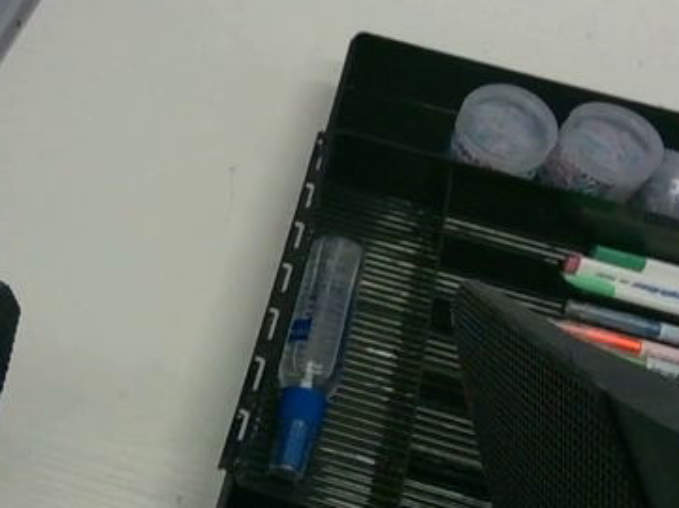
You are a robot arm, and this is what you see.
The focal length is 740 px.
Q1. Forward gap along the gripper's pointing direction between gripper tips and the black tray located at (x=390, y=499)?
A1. 5.1 centimeters

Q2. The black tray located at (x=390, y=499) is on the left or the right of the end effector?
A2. right

